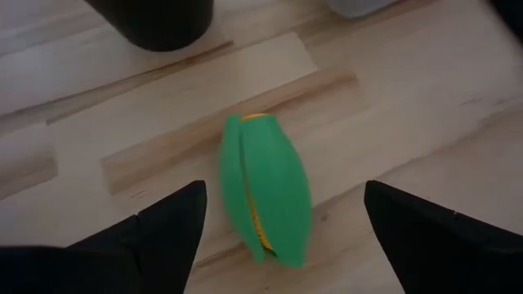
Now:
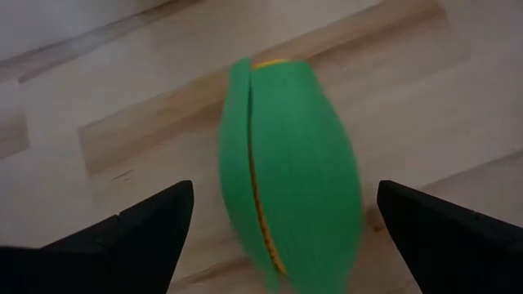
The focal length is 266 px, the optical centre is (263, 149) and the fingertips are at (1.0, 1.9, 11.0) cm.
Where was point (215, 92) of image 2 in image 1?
[206, 131]
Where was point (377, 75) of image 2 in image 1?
[317, 117]
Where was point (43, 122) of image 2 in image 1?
[70, 155]
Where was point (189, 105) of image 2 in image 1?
[187, 141]
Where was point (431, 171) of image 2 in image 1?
[355, 177]
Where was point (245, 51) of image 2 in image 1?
[226, 102]
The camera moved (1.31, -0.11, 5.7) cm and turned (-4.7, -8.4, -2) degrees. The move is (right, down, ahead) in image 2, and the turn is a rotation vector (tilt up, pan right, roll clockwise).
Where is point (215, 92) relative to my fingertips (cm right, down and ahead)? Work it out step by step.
Match in image 1: (206, 131)
Lens distortion: small
Corrected for the turn = (206, 131) rotated by (4.7, 8.4, 2) degrees = (247, 108)
Disparity in x = 247 - 215 = 32 px
Pixels from centre = 247 - 263 = -16 px
Depth = (focal length * move right - pixels from centre * move ahead) / disparity = (266 * 1.31 - (-16) * 5.7) / 32 = (348.46 - (-91.2)) / 32 = 439.66 / 32 = 13.7 cm
Right of the camera = (x - centre x) * depth / focal length = (215 - 263) * 13.7 / 266 = -2.5 cm
Down from the camera = (y - centre y) * depth / focal length = (92 - 149) * 13.7 / 266 = -2.9 cm
From the fingertips = (right, down, depth) - fingertips = (-2.5, -2.9, 13.7) - (1.0, 1.9, 11.0) = (-3.5, -4.8, 2.7) cm
Would closing now pinch that exact spot? no
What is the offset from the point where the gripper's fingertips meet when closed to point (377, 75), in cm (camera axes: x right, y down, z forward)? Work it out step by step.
Match in image 1: (317, 117)
Lens distortion: small
Corrected for the turn = (317, 117) rotated by (4.7, 8.4, 2) degrees = (362, 95)
Disparity in y = 95 - 75 = 20 px
Pixels from centre = 95 - 149 = -54 px
Depth = (focal length * move down - pixels from centre * move ahead) / disparity = (266 * (-0.11) - (-54) * 5.7) / 20 = (-29.26 - (-307.8)) / 20 = 278.54 / 20 = 13.9 cm
Right of the camera = (x - centre x) * depth / focal length = (377 - 263) * 13.9 / 266 = 6.0 cm
Down from the camera = (y - centre y) * depth / focal length = (75 - 149) * 13.9 / 266 = -3.9 cm
From the fingertips = (right, down, depth) - fingertips = (6.0, -3.9, 13.9) - (1.0, 1.9, 11.0) = (5.0, -5.8, 2.9) cm
Would closing now pinch that exact spot? no
